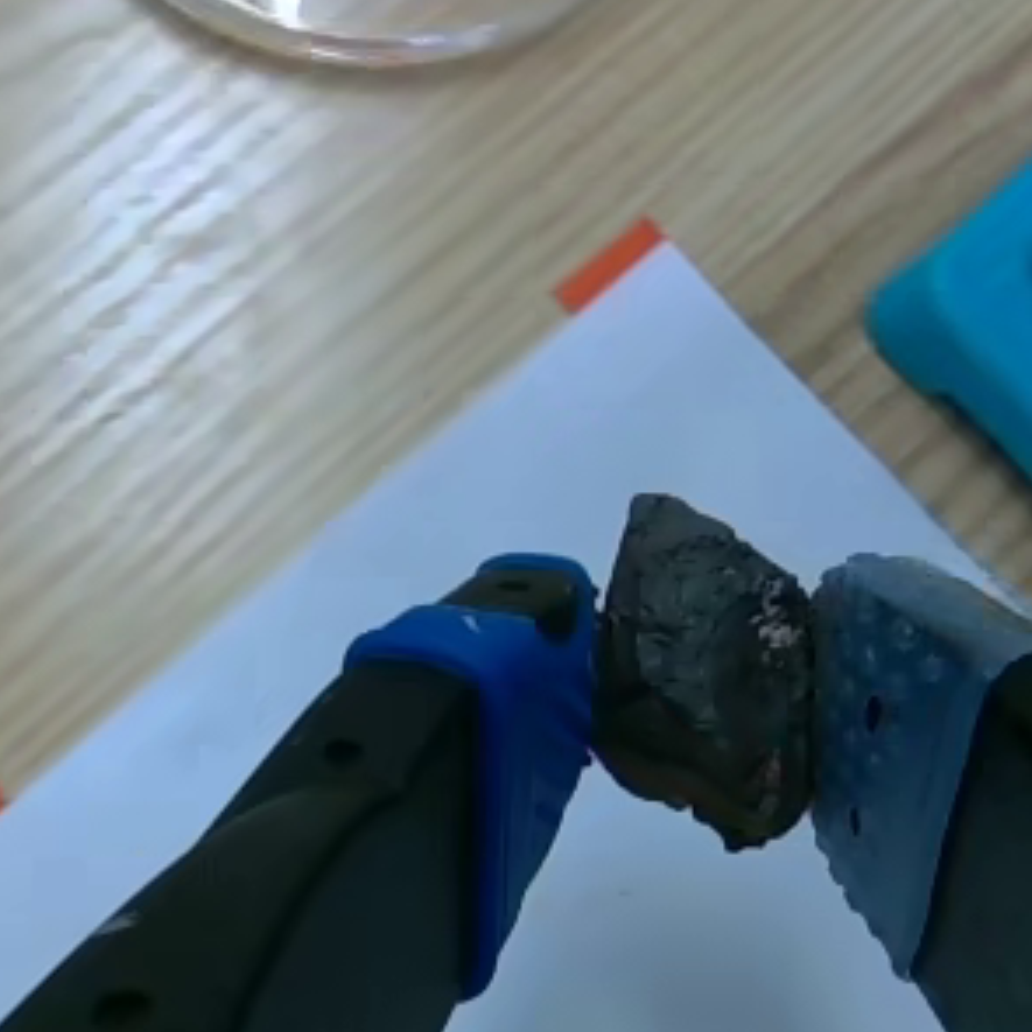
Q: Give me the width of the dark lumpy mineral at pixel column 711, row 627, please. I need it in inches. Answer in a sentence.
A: The dark lumpy mineral at pixel column 711, row 627 has a width of 0.9 inches.
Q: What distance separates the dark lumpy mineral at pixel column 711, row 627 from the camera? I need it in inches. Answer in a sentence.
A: Relative to the camera, the dark lumpy mineral at pixel column 711, row 627 sits at a depth of 5.7 inches.
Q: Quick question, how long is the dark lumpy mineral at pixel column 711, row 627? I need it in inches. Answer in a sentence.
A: The length of the dark lumpy mineral at pixel column 711, row 627 is about 1.3 inches.
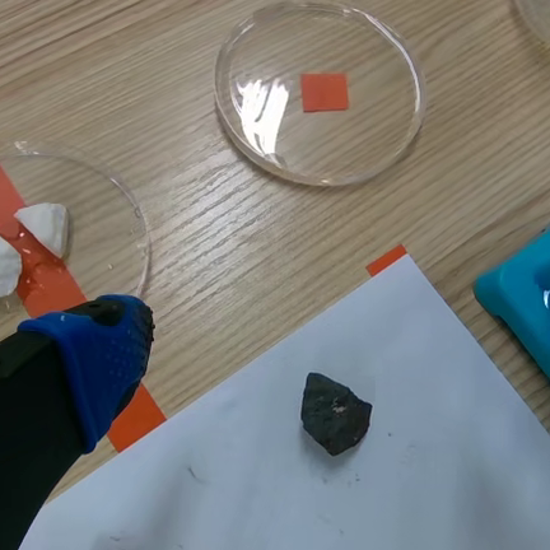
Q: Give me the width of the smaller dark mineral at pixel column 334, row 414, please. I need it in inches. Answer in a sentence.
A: The smaller dark mineral at pixel column 334, row 414 has a width of 1.0 inches.
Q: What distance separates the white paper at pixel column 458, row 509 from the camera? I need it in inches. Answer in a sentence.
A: Relative to the camera, the white paper at pixel column 458, row 509 sits at a depth of 7.2 inches.
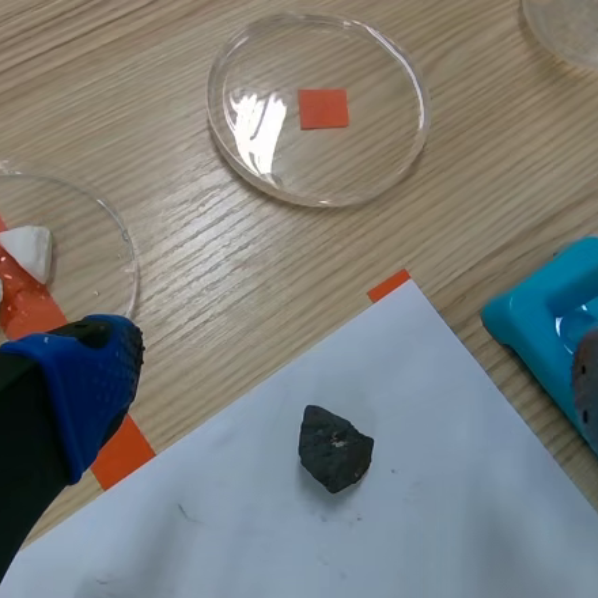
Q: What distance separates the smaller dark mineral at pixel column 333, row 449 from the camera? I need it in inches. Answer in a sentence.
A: Relative to the camera, the smaller dark mineral at pixel column 333, row 449 sits at a depth of 6.9 inches.
